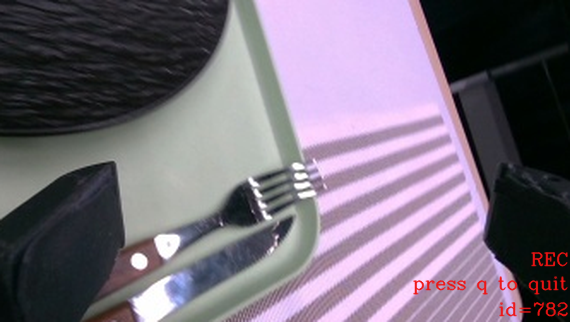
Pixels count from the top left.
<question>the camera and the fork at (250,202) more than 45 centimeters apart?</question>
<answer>Nope</answer>
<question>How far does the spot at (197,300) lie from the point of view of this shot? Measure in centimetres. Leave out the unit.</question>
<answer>16.8</answer>
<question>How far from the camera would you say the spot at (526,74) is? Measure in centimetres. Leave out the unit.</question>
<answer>142.5</answer>
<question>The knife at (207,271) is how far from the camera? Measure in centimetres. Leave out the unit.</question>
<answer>17.4</answer>
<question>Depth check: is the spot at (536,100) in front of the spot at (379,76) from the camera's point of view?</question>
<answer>Nope</answer>
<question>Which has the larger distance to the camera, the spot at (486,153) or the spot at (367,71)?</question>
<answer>spot at (486,153)</answer>
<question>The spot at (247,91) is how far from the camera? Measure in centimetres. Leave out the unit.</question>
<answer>22.2</answer>
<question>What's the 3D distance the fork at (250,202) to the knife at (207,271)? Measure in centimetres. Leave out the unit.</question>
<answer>4.4</answer>
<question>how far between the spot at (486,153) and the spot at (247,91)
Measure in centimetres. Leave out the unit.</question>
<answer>155.2</answer>
